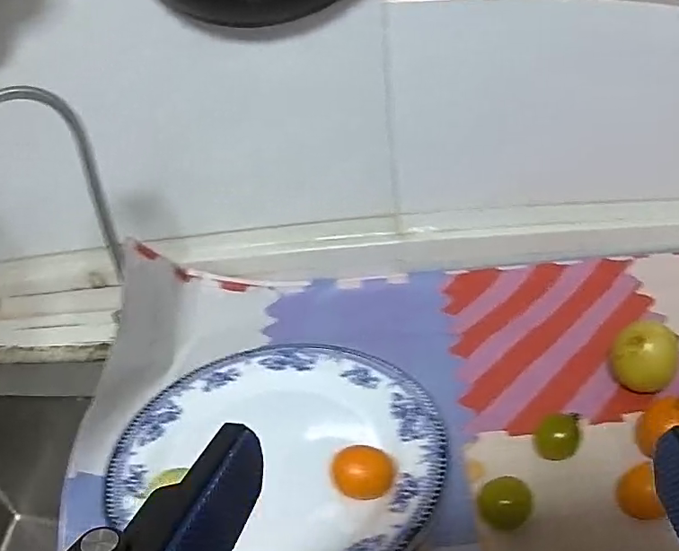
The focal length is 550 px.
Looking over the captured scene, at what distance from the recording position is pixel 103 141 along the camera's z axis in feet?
1.53

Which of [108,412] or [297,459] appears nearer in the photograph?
[297,459]

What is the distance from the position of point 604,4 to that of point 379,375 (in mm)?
341

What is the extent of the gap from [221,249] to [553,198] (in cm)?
30.7

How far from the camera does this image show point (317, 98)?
0.44 m

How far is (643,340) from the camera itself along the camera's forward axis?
0.31 meters

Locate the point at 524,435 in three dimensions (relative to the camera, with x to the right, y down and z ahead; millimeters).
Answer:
(113, 101, 321)

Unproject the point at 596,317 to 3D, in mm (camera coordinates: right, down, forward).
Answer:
(207, 34, 412)

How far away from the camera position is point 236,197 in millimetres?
487

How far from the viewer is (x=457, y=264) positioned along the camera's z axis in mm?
484

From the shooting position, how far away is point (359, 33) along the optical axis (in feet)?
1.33

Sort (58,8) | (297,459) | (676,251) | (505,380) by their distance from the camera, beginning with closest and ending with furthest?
(297,459), (505,380), (58,8), (676,251)

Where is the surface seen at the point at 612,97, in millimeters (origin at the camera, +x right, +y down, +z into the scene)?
(226, -154, 409)

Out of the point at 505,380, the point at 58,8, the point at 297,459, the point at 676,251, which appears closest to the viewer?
the point at 297,459

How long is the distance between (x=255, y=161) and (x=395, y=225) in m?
0.14

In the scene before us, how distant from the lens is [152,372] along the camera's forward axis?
427mm

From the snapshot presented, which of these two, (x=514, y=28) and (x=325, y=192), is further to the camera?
(x=325, y=192)

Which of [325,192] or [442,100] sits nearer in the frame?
[442,100]

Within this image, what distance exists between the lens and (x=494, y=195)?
0.47 m

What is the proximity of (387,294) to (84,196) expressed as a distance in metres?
0.31

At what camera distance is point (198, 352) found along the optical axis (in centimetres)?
45.9

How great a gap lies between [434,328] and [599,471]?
7.14 inches

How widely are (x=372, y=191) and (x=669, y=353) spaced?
277 millimetres
